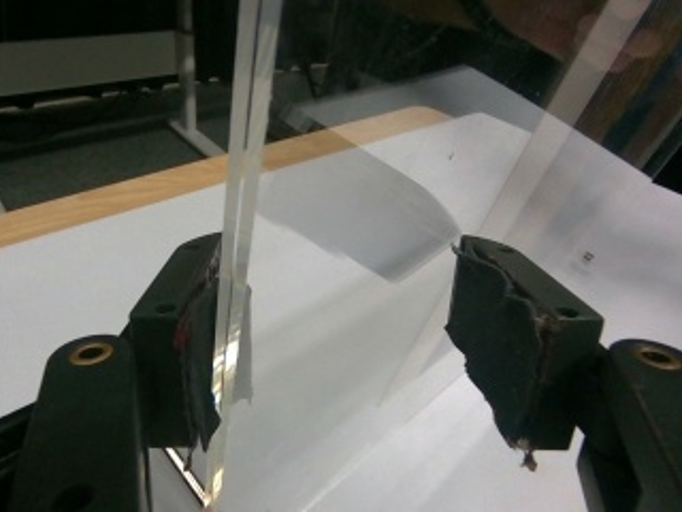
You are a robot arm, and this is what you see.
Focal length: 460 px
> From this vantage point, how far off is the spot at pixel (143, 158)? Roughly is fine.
I'd estimate 166 cm.
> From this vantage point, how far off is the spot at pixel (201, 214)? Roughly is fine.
I'd estimate 34 cm.
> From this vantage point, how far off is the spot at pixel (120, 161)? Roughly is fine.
I'd estimate 162 cm.
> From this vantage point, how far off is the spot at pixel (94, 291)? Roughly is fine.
I'd estimate 26 cm.
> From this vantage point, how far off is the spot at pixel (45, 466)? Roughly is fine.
I'd estimate 5 cm.
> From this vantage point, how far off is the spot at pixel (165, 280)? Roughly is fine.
I'd estimate 8 cm.
